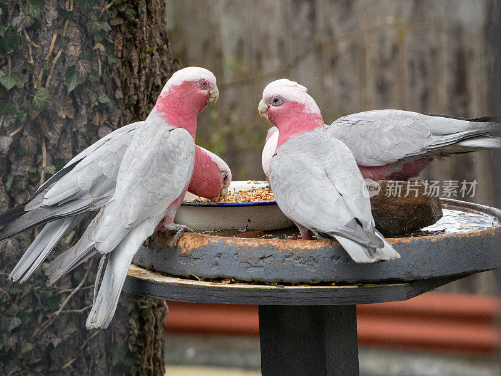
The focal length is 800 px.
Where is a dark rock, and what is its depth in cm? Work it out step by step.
Pixel: (403, 207)
Endpoints: (371, 205), (441, 209)
Apparent size = sqrt((441 - 371)^2 + (209 - 205)^2) = 70 px
Physical size ≈ 9.2 cm
Distance = focal length * physical size / apparent size = 800 * 9.2 / 70 = 105.1 cm
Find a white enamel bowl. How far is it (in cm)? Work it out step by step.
Pixel: (232, 212)
Endpoints: (176, 214), (292, 221)
Apparent size = sqrt((292 - 176)^2 + (221 - 214)^2) = 116 px
Physical size ≈ 16.5 cm
Distance = focal length * physical size / apparent size = 800 * 16.5 / 116 = 113.8 cm
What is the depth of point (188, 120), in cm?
113.1
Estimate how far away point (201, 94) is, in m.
1.135
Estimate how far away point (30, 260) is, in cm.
108.1
